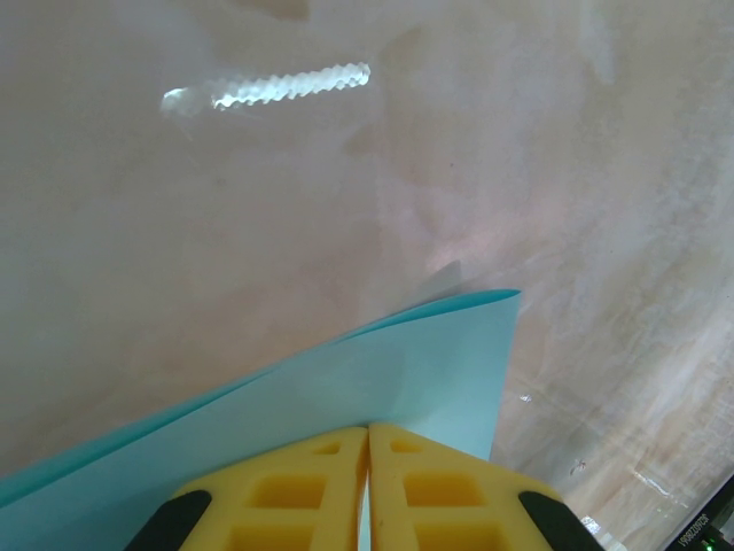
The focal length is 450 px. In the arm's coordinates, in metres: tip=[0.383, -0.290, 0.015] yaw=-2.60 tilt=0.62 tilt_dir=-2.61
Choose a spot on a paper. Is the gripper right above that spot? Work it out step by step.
Paper: at (437, 363)
Spot straight below the gripper: (363, 444)
Gap right in the picture ≈ 0.016 m
Gap up in the picture ≈ 0.016 m
Picture right, in the arm's axes = (cos(yaw), sin(yaw)) = (cos(-2.60), sin(-2.60)) = (-0.857, -0.516)
Picture up, in the arm's axes = (-sin(yaw), cos(yaw)) = (0.516, -0.857)
Move = gap right · picture right + gap up · picture up = 0.016 · (-0.857, -0.516) + 0.016 · (0.516, -0.857) = (-0.005, -0.022) m
Goal = tip + move = (0.383, -0.290) + (-0.005, -0.022) = (0.378, -0.312) m
Length of the move = √((-0.005)² + (-0.022)²) = 0.023 m
Lined up (within 0.02 m)? 0.023 ≥ 0.02, so no
